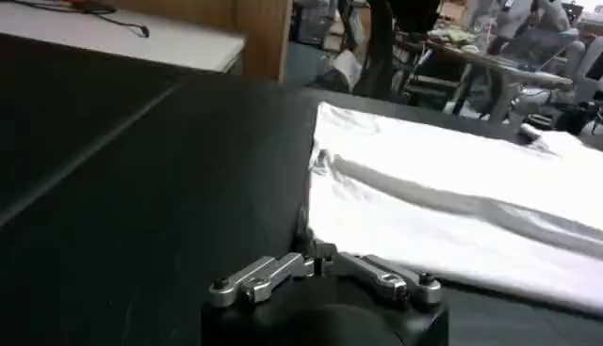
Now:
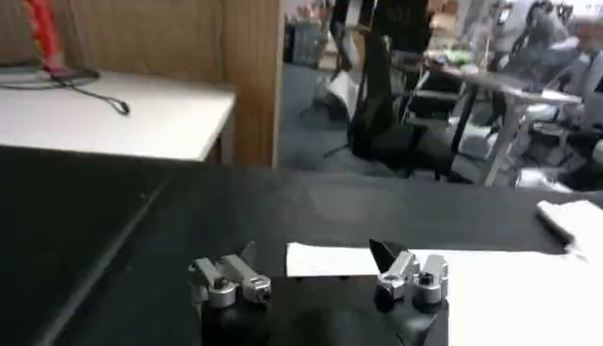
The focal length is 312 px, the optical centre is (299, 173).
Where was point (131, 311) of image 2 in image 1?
[164, 135]
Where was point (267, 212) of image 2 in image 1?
[273, 103]
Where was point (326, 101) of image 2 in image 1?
[329, 77]
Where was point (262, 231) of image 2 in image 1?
[269, 112]
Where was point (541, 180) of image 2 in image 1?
hidden
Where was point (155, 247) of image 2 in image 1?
[180, 109]
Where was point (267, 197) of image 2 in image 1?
[273, 96]
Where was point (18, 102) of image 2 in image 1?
[43, 17]
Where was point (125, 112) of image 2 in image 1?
[145, 35]
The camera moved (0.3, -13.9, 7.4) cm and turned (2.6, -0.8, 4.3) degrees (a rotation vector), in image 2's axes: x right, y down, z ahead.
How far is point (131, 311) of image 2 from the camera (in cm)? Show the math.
Same point in image 1: (164, 135)
Lens distortion: small
Corrected for the turn = (164, 135) rotated by (-2.6, 0.8, -4.3) degrees = (168, 159)
Shift in y = 159 − 311 = -152 px
Pixels from centre = 159 − 173 = -14 px
Depth = (focal length × move down − pixels from centre × move ahead) ÷ shift = (312 × (-13.9) − (-14) × 7.4) ÷ (-152) = (-4336.8 − (-103.6)) ÷ (-152) = -4233.2 ÷ (-152) = 27.8 cm
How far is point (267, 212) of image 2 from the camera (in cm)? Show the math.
Same point in image 1: (273, 103)
Lens distortion: small
Corrected for the turn = (273, 103) rotated by (-2.6, 0.8, -4.3) degrees = (273, 120)
Shift in y = 120 − 212 = -92 px
Pixels from centre = 120 − 173 = -53 px
Depth = (focal length × move down − pixels from centre × move ahead) ÷ shift = (312 × (-13.9) − (-53) × 7.4) ÷ (-92) = (-4336.8 − (-392.2)) ÷ (-92) = -3944.6 ÷ (-92) = 42.9 cm
